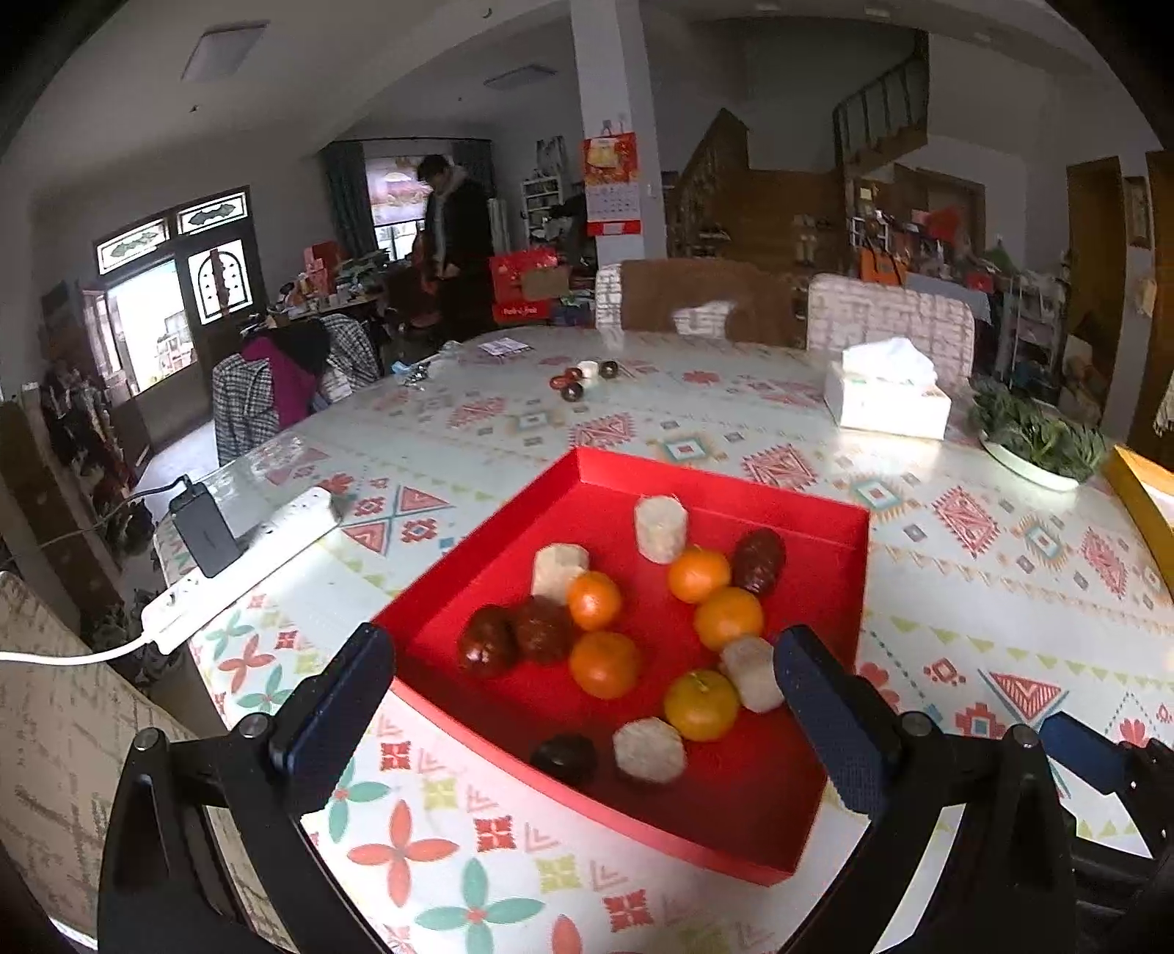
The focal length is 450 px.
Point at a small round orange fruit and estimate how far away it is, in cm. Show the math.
Location: (698, 571)
Endpoints: (670, 591), (723, 556)
Span in the image = √((723 − 670)² + (591 − 556)²) = 64 px
Physical span ≈ 3.6 cm
Distance = focal length × physical span ÷ span in the image = 450 × 3.6 ÷ 64 = 25.3 cm
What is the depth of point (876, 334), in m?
0.781
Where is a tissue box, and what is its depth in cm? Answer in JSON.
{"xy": [862, 402], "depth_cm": 40.6}
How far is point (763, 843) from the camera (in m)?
0.134
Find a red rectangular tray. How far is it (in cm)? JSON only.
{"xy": [739, 813], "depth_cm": 14.9}
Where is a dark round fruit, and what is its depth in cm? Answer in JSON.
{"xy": [569, 756], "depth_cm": 16.3}
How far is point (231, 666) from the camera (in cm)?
23.0
